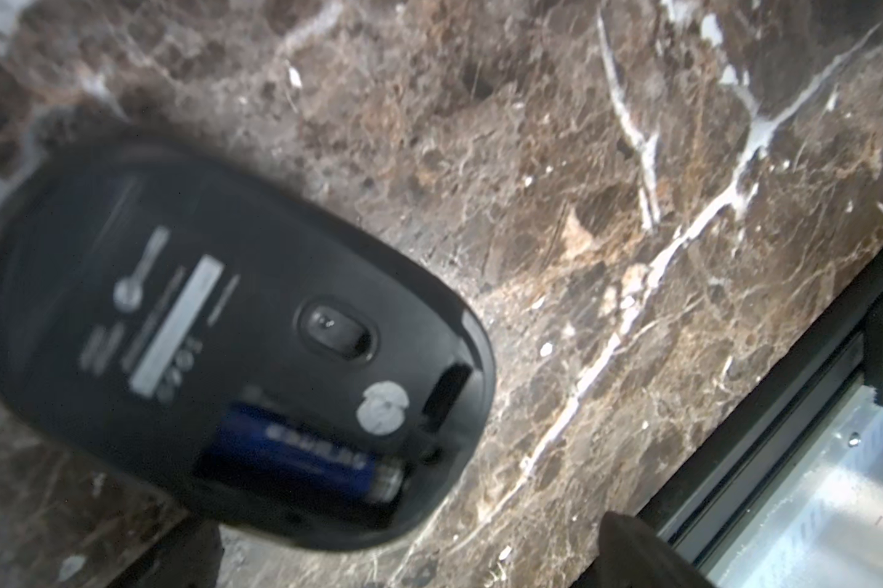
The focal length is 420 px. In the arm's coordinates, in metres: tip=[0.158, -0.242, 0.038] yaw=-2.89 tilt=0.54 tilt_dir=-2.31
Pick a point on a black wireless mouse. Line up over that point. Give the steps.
Black wireless mouse: at (206, 332)
Where the gripper would land: (368, 472)
Error right in the image ≈ -0.038 m
Error up in the image ≈ 0.049 m
Image right, in the arm's axes = (cos(yaw), sin(yaw)) = (cos(-2.89), sin(-2.89)) = (-0.969, -0.249)
Image up, in the arm's axes = (-sin(yaw), cos(yaw)) = (0.249, -0.969)
Move = error right × image right + error up × image up = -0.038 × (-0.969, -0.249) + 0.049 × (0.249, -0.969) = (0.049, -0.038) m
Target = tip + move = (0.158, -0.242) + (0.049, -0.038) = (0.207, -0.280) m
Length of the move = √(0.049² + (-0.038)²) = 0.062 m
Lined up already (within 0.02 m)? 0.062 ≥ 0.02, so no
